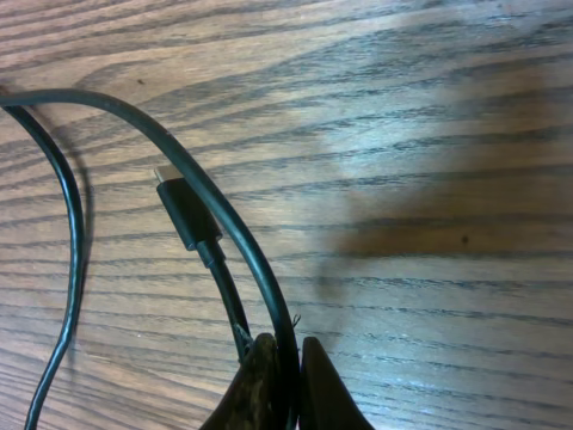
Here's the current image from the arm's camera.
Query: Quick one: how much further out is the spot at (115, 194) than the spot at (498, 217)?
(A) 9.4 cm
(B) 1.0 cm
(C) 2.2 cm
(D) 4.5 cm
Result: (D)
Query: 20 cm: is the spot at (139, 72) farther than that from the camera?
(A) Yes
(B) No
Result: (B)
Query: Kindly provide the distance between the spot at (81, 37) and the spot at (115, 194).
(A) 5.3 cm
(B) 7.8 cm
Result: (A)
